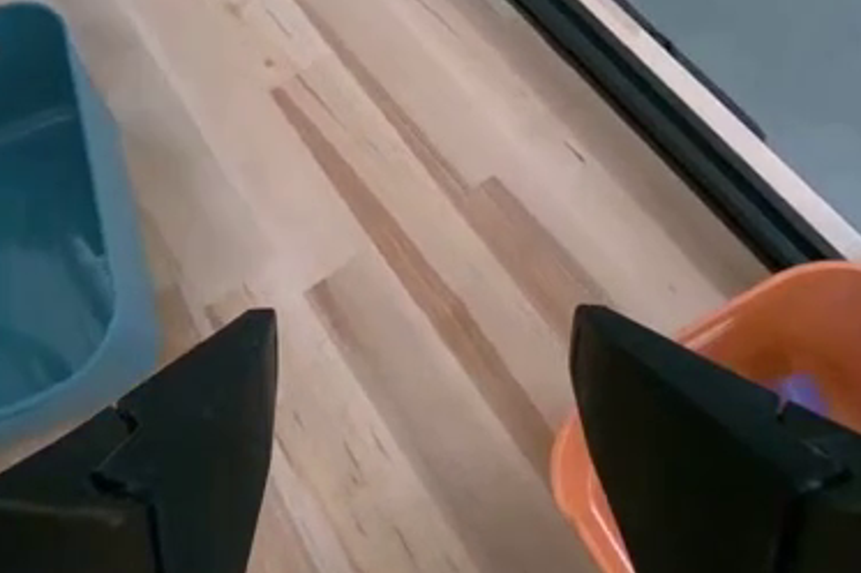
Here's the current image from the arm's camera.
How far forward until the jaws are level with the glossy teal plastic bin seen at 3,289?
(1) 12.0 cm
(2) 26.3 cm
(2) 26.3 cm
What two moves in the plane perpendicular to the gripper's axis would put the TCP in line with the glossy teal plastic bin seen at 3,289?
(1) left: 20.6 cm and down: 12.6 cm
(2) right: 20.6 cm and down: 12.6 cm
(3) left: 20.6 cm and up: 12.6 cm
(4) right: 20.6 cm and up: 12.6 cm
(1) left: 20.6 cm and down: 12.6 cm
